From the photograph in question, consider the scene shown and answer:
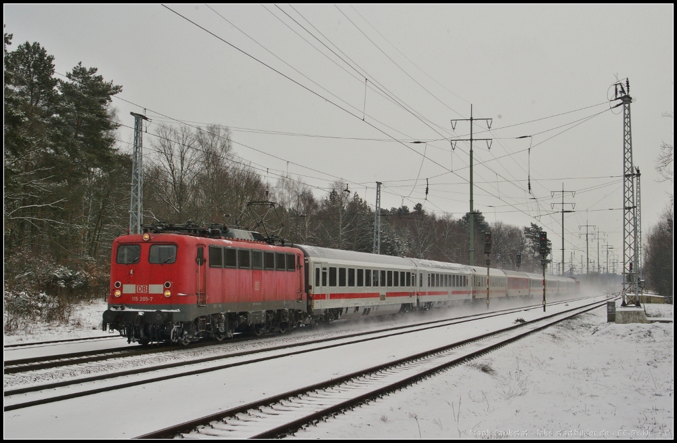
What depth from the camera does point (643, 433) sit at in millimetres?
8031

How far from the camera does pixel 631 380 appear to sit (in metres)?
12.8

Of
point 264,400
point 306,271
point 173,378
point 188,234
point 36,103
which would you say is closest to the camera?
point 264,400

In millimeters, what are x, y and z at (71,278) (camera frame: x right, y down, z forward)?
(-13046, 2761, 28969)

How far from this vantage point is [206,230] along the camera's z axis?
55.9 ft

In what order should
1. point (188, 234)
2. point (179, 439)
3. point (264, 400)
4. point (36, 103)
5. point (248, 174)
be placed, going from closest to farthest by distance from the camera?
1. point (179, 439)
2. point (264, 400)
3. point (188, 234)
4. point (36, 103)
5. point (248, 174)

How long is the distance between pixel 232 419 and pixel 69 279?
23.7 m

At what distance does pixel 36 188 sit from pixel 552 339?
25.0 metres

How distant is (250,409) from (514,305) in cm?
4724

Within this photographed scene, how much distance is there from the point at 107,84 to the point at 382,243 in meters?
40.2

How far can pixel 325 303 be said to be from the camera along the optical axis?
23.3 metres

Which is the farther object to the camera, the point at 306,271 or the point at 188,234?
the point at 306,271

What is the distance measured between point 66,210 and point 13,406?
85.8ft

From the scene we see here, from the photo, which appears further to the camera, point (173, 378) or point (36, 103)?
point (36, 103)

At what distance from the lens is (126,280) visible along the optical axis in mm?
15922

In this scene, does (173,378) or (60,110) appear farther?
(60,110)

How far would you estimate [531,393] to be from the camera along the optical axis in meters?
11.2

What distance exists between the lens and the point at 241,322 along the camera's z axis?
59.5 feet

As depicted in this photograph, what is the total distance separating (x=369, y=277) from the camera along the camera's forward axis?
27.2 meters

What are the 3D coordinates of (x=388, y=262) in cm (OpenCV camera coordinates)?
(251, 204, 2953)

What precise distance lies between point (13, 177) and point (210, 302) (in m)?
14.5

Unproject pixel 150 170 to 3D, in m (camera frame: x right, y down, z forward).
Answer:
(-14.71, -4.00, 46.44)

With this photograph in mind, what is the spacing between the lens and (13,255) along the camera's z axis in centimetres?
2495
